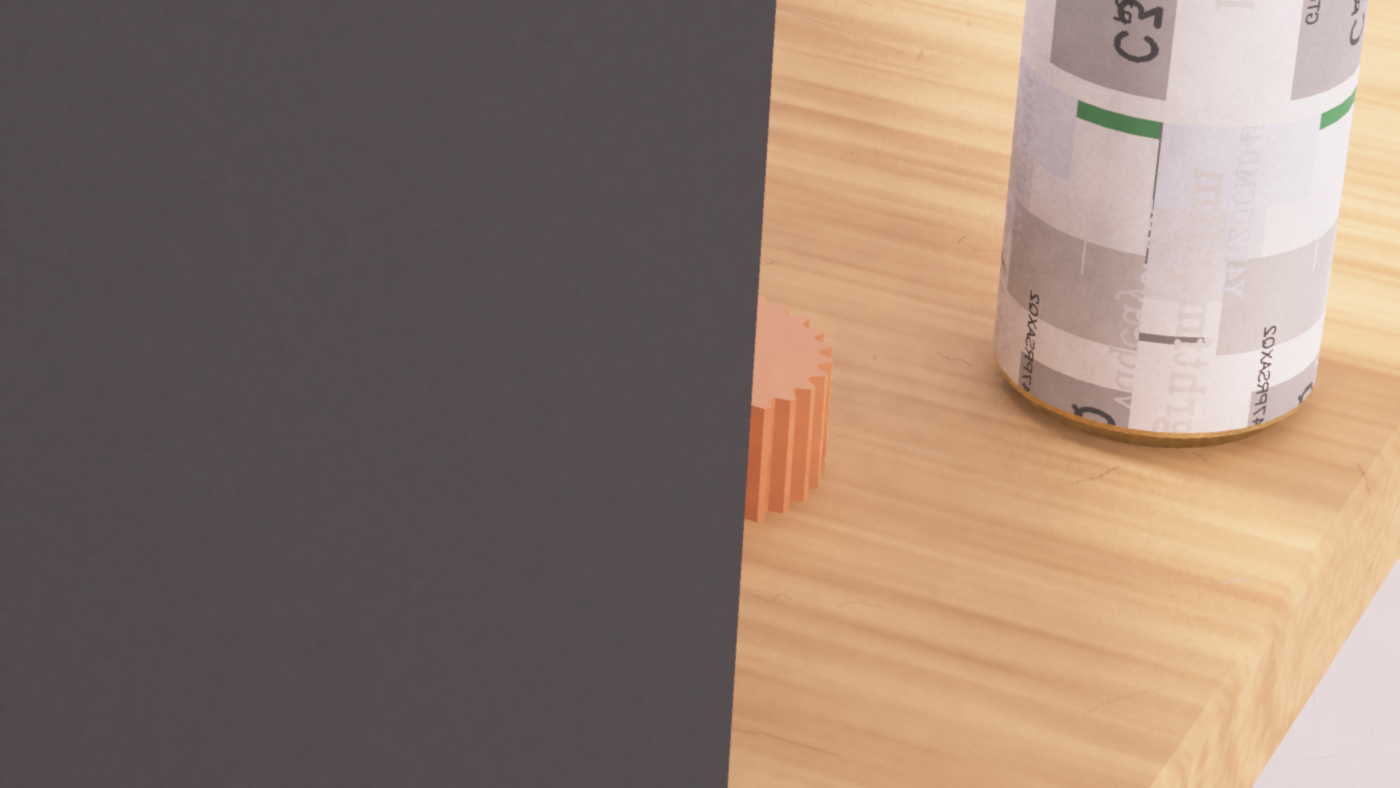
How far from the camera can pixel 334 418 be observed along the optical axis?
1.119 feet

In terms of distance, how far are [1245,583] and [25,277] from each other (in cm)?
27.3

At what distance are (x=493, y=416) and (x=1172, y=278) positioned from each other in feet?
0.832

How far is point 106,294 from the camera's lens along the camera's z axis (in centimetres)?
33.2

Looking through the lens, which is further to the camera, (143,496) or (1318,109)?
(1318,109)

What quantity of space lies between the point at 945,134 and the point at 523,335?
372 millimetres

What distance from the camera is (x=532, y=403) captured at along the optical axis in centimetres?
34.3

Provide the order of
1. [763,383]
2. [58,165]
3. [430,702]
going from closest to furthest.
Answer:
[58,165]
[430,702]
[763,383]

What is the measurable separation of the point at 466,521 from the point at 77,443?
3.7 cm

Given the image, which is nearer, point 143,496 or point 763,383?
point 143,496

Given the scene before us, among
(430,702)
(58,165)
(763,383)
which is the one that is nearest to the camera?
(58,165)

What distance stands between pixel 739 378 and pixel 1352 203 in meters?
0.361

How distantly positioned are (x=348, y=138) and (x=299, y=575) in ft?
0.147

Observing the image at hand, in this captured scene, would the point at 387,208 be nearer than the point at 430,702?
Yes

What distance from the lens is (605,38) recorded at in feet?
1.073

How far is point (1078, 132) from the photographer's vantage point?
57.5cm

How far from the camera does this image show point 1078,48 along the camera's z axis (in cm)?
57.0

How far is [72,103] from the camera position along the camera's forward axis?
32.3cm

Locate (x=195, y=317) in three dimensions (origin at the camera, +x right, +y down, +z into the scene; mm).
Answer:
(-45, -7, 334)

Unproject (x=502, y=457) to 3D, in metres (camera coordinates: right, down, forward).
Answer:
(-0.018, 0.006, 0.345)

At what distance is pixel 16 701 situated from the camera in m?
0.350

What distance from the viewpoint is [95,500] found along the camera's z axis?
34.2 centimetres

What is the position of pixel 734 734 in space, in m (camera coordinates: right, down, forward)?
(0.005, 0.047, 0.516)
